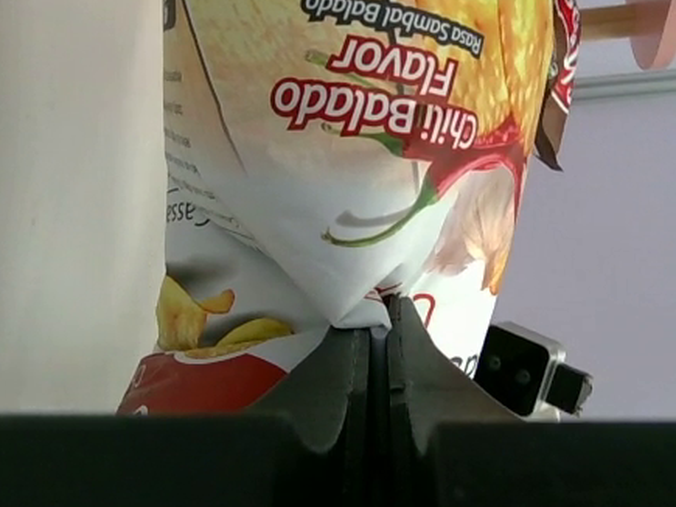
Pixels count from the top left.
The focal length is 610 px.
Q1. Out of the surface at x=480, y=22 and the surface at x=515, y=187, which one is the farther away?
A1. The surface at x=515, y=187.

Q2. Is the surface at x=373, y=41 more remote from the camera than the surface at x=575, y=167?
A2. No.

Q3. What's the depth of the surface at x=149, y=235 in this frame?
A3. 39.5 cm.

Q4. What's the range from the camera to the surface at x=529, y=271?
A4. 87.7 cm.

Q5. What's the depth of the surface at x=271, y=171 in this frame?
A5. 12.0 cm.

